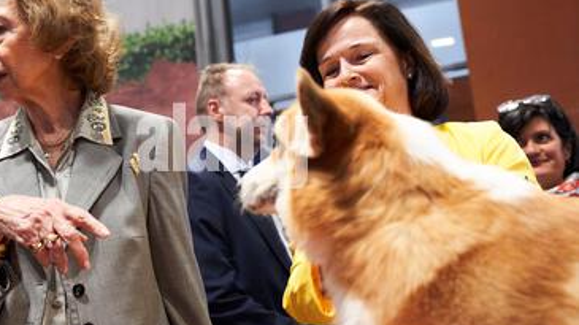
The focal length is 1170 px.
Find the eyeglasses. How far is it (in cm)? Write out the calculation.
Pixel: (522, 102)
Endpoints: (497, 108), (551, 97)
Size in the image = √((551 - 497)² + (108 - 97)²) = 55 px
True size ≈ 13.7 cm
Depth = focal length × true size / size in the image = 1170 × 13.7 / 55 = 291.4 cm
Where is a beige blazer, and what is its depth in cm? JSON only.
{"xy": [119, 271], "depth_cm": 194.3}
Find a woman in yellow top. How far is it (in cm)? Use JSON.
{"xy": [402, 89], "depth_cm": 206.3}
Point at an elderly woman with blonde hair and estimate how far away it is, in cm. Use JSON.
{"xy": [69, 205], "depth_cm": 183.2}
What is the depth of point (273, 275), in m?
2.857
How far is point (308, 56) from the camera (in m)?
2.132
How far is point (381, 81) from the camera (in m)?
2.017
